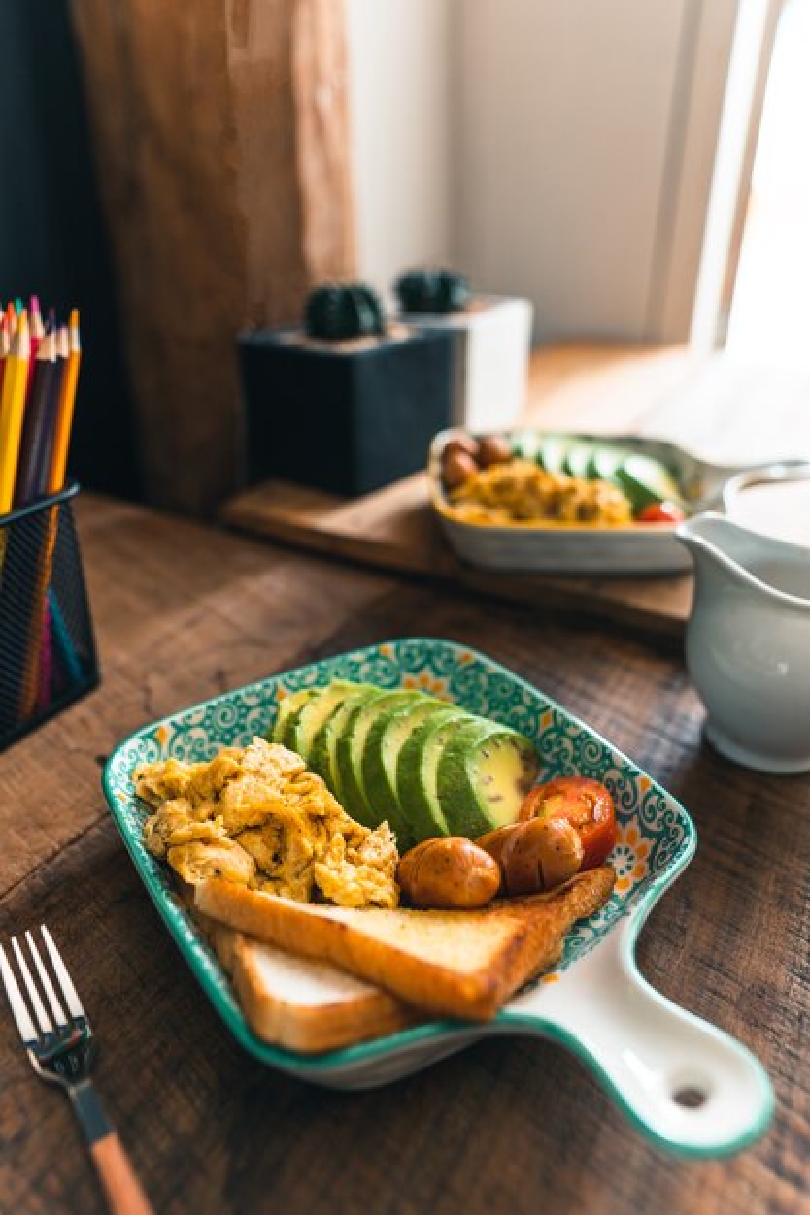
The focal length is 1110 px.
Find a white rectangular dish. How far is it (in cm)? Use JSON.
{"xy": [583, 538], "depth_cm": 60.2}
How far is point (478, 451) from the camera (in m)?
0.695
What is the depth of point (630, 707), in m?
0.523
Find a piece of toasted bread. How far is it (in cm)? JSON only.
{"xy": [420, 938], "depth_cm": 35.4}
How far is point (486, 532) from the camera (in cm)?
60.9
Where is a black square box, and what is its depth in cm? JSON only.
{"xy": [342, 406], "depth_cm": 70.8}
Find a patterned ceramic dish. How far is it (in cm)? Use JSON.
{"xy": [599, 948], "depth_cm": 34.8}
